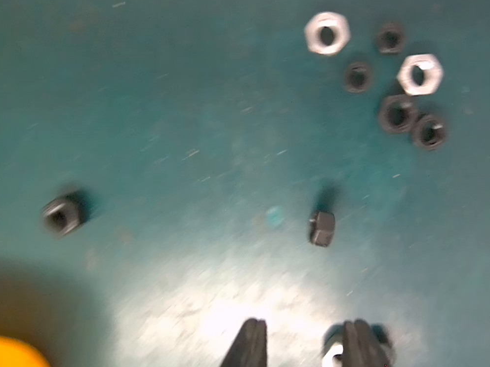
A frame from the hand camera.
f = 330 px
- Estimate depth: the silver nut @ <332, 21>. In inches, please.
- 8.7 inches
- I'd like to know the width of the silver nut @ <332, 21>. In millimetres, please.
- 30 millimetres
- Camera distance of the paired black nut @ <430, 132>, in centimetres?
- 22.8 centimetres
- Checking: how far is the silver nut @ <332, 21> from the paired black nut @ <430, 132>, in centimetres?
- 9.7 centimetres
